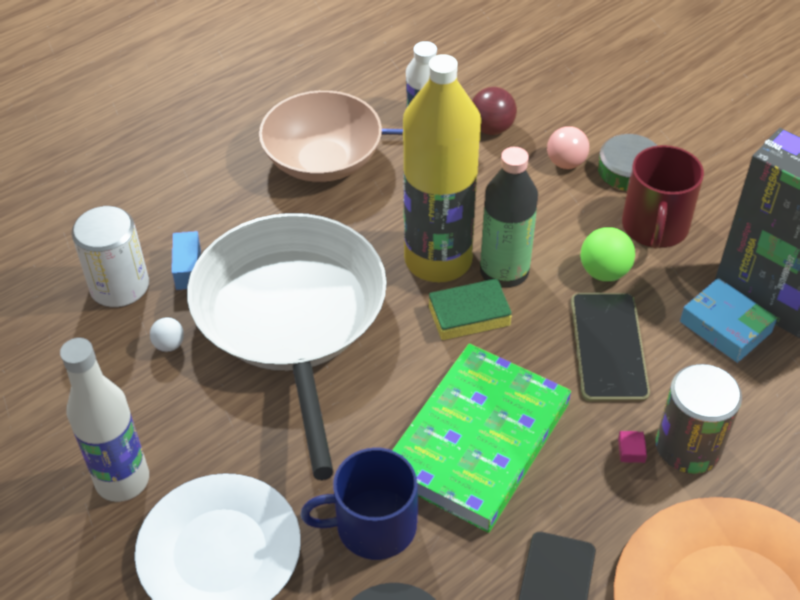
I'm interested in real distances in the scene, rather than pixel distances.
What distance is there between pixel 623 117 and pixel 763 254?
385mm

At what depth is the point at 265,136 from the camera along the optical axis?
62.92 inches

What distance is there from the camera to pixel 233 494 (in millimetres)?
1269

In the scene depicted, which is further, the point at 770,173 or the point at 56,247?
the point at 56,247

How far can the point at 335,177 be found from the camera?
1.55 meters

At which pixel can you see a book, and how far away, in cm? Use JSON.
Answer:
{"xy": [481, 435], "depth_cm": 129.5}

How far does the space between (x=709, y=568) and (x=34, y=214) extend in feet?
3.16

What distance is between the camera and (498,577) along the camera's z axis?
1.22 metres

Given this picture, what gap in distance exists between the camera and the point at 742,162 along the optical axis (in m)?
1.61

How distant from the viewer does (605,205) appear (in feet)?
5.13

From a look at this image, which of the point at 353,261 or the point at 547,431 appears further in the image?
the point at 353,261

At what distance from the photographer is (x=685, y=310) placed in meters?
1.41

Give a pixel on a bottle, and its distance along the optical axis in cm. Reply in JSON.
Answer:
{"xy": [509, 221], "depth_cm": 137.9}

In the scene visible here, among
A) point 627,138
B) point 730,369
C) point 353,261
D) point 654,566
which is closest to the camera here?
point 654,566

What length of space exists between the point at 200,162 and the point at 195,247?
0.20 meters

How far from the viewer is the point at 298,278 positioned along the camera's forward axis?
147.9cm

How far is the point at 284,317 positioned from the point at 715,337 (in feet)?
1.71

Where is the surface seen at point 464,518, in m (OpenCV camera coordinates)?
(0.069, 0.235, 1.259)

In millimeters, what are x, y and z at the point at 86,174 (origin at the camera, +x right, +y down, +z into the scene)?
(-432, -173, 1610)
